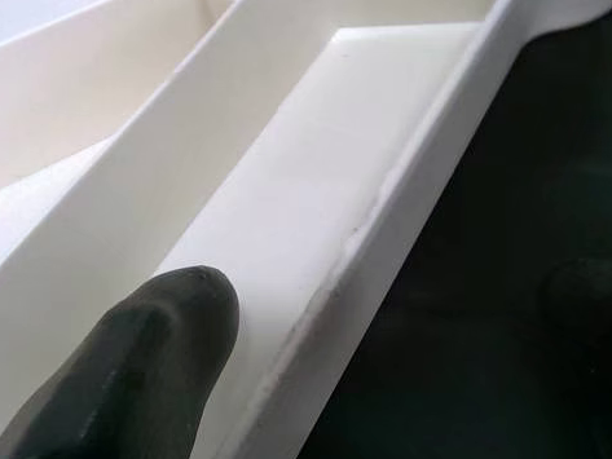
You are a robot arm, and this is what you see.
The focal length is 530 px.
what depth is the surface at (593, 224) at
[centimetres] The camera is 11.3 cm from the surface at (593, 224).
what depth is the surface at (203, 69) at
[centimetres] The camera is 13.4 cm from the surface at (203, 69).
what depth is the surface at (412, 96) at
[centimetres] The camera is 14.5 cm from the surface at (412, 96).
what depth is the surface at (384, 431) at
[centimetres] The camera is 9.6 cm from the surface at (384, 431).
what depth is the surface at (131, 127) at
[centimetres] The camera is 12.0 cm from the surface at (131, 127).
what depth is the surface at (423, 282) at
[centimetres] The camera is 11.2 cm from the surface at (423, 282).
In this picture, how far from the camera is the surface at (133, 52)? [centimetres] Roughly 15.0 cm from the viewpoint.
